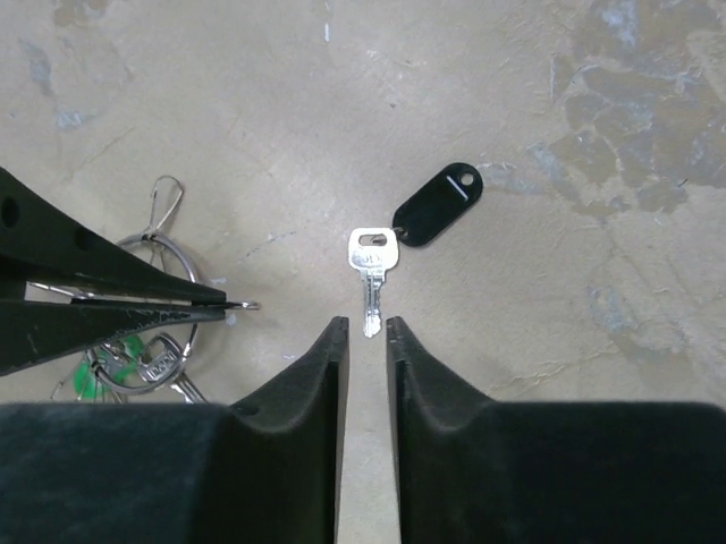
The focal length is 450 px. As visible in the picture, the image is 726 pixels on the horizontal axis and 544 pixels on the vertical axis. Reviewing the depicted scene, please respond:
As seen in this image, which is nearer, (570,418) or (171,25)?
(570,418)

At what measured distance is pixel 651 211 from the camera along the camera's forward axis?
196 millimetres

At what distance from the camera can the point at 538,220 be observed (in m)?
0.205

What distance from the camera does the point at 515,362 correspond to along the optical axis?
0.205m

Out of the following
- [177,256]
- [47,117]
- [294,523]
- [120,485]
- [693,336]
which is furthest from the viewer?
[47,117]

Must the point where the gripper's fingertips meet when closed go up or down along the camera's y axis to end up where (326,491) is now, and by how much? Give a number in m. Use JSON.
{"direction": "down", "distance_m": 0.019}

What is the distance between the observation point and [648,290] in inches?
7.67

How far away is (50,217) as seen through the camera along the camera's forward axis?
0.422 feet

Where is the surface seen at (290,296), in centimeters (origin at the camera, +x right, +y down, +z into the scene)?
(-4.1, 0.9, 22.8)

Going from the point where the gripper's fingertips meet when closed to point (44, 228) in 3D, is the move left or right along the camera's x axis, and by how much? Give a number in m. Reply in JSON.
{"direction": "left", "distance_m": 0.092}

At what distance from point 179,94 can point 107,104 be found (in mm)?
47

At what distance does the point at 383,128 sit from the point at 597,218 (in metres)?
0.109

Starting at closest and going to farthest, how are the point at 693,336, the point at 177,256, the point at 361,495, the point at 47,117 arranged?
the point at 693,336 < the point at 361,495 < the point at 177,256 < the point at 47,117

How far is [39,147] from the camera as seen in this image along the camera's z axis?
26.2cm

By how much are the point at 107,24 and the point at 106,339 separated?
0.207 meters

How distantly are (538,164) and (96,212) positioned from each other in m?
0.239

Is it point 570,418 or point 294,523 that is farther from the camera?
point 294,523

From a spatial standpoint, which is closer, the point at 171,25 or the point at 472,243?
the point at 472,243

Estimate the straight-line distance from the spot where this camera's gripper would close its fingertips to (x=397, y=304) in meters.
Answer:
0.069

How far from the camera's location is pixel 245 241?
23.4cm

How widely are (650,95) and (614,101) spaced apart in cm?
1.5

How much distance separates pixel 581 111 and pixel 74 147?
0.275 meters

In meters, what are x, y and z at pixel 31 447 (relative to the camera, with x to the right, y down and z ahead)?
(-0.025, 0.013, 0.033)

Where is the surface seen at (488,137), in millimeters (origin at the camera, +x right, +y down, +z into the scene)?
(56, -67, 211)

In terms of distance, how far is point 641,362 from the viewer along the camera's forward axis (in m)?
0.195

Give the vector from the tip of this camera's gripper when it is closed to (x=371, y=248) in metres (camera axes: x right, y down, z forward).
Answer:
(0.002, -0.030, 0.070)

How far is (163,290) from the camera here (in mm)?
175
